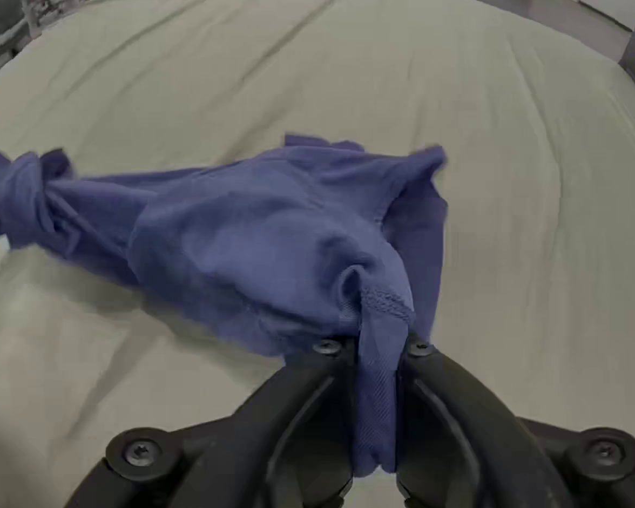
Tell me how far into the scene point column 547, row 258 sits, measured from the camera. (Unit: inches) -> 9.4 inches
Compute the norm of the vector from point column 547, row 258 to point column 193, row 405. (Unit: inches) -> 12.9 inches
Tell me: point column 612, row 231 or point column 542, row 130, which is nearer the camera? -> Point column 612, row 231
For this image, is point column 467, row 298 less than 20 inches away from the camera? Write 1 for yes and 0 for no. -> 1
Which sits closer to the camera, point column 204, row 106 or point column 136, row 248, in this frame? -> Point column 136, row 248
